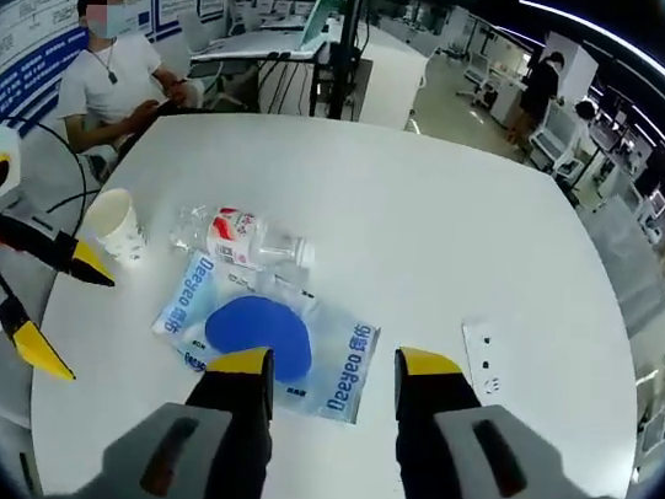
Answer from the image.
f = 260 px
pixel column 537, row 148 farther than pixel column 123, row 353 by: 167.8 centimeters
depth to pixel column 384, row 300: 29.4 centimeters
pixel column 151, row 256 depth from viewpoint: 27.0 centimeters
pixel column 482, row 95 camera range: 328.3 centimeters
